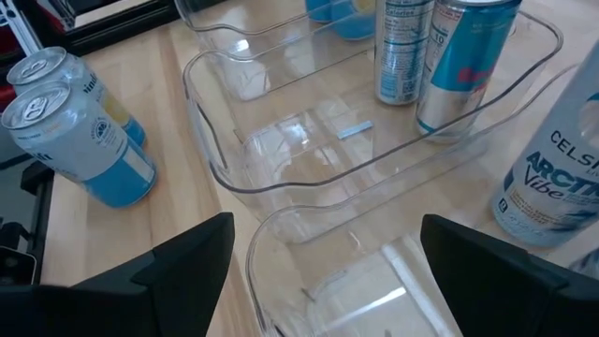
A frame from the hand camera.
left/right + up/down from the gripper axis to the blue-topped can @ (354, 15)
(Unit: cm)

Right by 5.8 cm, up by 10.6 cm.

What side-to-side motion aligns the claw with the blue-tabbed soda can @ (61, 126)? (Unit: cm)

Left by 20.0 cm.

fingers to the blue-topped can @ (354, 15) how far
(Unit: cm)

Roughly 36.9 cm.

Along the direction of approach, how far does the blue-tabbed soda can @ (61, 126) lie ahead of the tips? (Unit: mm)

Roughly 137 mm.

